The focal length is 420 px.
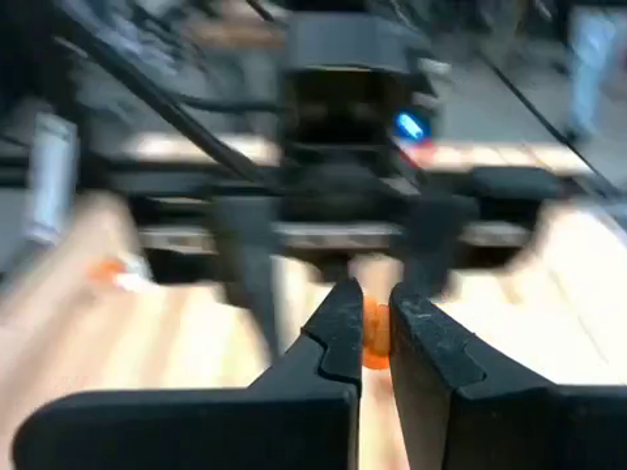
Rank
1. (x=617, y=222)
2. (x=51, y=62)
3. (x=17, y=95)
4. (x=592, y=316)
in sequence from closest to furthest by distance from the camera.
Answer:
(x=592, y=316), (x=51, y=62), (x=617, y=222), (x=17, y=95)

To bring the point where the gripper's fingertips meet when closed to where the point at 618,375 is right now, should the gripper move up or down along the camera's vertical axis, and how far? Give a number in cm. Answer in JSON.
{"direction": "down", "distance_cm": 10.7}

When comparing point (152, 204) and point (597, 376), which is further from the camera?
point (597, 376)

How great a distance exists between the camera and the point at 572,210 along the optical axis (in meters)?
0.571

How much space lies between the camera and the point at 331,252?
18.9cm

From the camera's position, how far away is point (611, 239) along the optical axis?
51.7cm

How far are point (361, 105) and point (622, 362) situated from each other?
0.371 meters

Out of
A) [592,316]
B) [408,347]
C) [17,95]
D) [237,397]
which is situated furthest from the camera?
[17,95]

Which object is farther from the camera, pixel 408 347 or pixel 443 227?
pixel 443 227

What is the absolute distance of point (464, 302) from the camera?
16.99 inches

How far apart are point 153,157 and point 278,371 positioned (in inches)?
27.23

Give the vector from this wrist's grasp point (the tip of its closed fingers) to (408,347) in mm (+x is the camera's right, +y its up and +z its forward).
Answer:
(-1, -3, -31)

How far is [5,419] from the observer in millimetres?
338

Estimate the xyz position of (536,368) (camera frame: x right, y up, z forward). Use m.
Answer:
(0.200, -0.120, 0.364)

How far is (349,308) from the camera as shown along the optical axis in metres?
0.086

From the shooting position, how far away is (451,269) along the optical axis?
6.42 inches

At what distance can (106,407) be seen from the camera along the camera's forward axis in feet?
0.115

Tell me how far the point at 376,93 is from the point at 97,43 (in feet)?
1.543

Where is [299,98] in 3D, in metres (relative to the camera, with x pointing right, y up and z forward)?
(-0.005, 0.053, 0.165)

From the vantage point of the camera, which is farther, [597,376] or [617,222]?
[617,222]

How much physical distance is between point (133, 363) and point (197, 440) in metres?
0.386

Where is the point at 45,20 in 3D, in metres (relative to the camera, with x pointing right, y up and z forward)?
(-0.288, 0.232, 0.471)

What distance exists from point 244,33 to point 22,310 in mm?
1281

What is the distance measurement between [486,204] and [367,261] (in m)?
0.059

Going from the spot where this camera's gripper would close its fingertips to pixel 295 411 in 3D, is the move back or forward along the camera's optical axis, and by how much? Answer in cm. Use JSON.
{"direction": "back", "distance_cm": 7.4}

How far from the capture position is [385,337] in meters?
0.099

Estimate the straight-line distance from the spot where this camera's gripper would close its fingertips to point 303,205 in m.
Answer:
0.081
